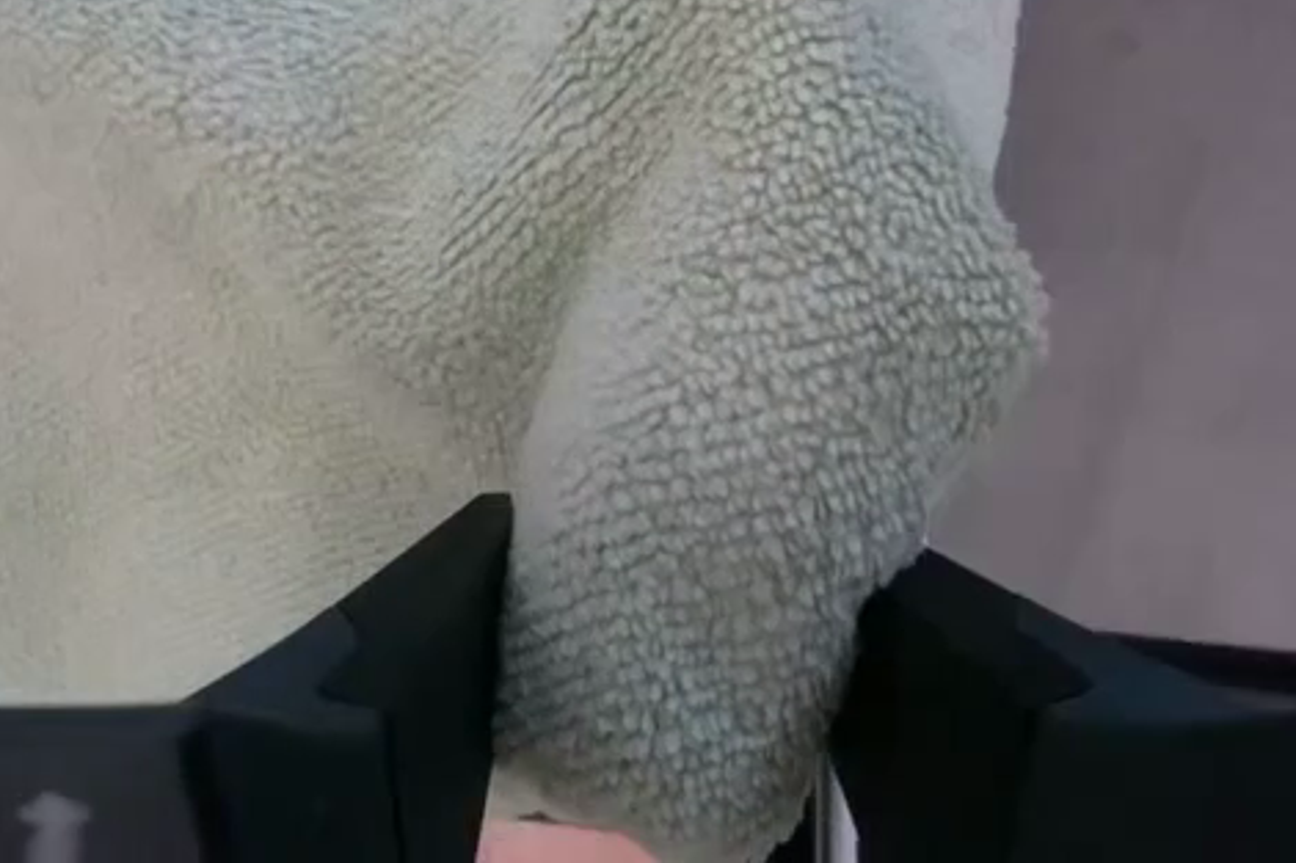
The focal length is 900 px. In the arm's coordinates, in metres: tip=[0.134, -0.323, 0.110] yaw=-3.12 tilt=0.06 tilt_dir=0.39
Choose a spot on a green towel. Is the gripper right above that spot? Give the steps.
Green towel: at (704, 505)
Where the gripper would land: (642, 531)
Error right in the image ≈ 0.004 m
Error up in the image ≈ 0.018 m
Image right, in the arm's axes = (cos(yaw), sin(yaw)) = (cos(-3.12), sin(-3.12)) = (-1.000, -0.022)
Image up, in the arm's axes = (-sin(yaw), cos(yaw)) = (0.022, -1.000)
Move = error right × image right + error up × image up = 0.004 × (-1.000, -0.022) + 0.018 × (0.022, -1.000) = (-0.004, -0.018) m
New position = tip + move = (0.134, -0.323) + (-0.004, -0.018) = (0.130, -0.341) m
Length of the move = √((-0.004)² + (-0.018)²) = 0.018 m
Lined up (within 0.02 m)? 0.018 < 0.02, so yes
